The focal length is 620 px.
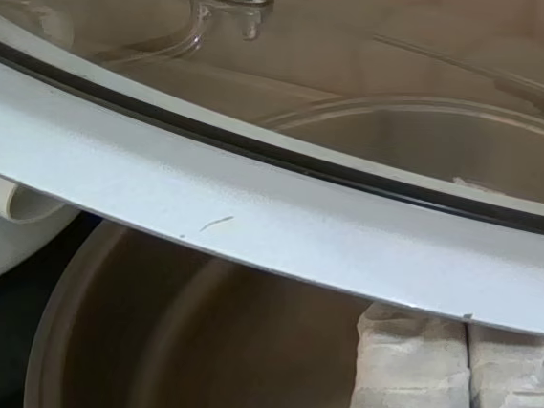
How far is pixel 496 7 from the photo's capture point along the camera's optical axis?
1.448 feet

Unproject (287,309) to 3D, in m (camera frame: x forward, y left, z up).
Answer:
(0.395, -0.011, -0.067)

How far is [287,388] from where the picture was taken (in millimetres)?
365

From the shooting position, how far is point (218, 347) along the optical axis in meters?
0.39

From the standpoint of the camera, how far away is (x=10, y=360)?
1.447 feet

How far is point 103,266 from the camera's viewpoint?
34.6cm

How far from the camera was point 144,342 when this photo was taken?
1.229 ft

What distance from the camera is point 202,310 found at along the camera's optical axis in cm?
40.1

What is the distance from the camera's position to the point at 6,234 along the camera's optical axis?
0.48m

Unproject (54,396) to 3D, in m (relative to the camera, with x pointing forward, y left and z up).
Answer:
(0.289, 0.093, -0.085)

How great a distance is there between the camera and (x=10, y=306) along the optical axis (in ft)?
1.58
